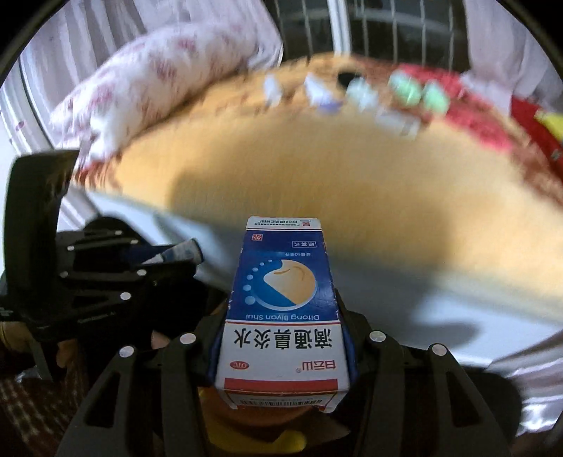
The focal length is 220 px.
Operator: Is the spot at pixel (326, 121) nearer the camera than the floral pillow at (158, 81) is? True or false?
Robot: True
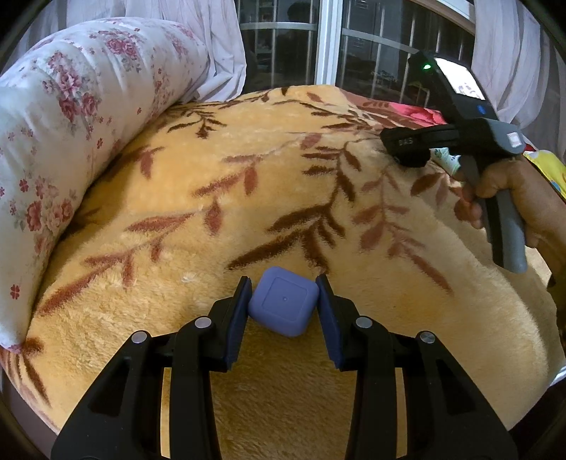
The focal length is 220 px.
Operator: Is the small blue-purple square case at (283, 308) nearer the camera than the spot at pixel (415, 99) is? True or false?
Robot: True
